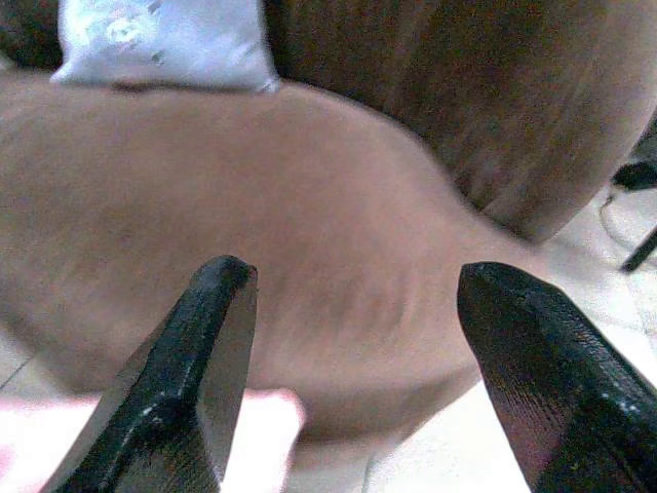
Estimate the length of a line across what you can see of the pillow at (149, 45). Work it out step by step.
Physical size ≈ 26.2 cm
Opposite edges: (62, 45), (267, 45)
Size in the image = 267 - 62 = 205 px
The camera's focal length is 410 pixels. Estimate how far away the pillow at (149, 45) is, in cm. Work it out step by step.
Depth = focal length · physical size / size in the image = 410 · 26.2 / 205 = 52.4 cm
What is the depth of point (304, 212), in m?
0.41
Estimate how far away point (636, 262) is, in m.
1.04
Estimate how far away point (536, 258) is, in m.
0.48
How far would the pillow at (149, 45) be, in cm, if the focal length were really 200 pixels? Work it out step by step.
Depth = focal length · physical size / size in the image = 200 · 26.2 / 205 = 25.6 cm
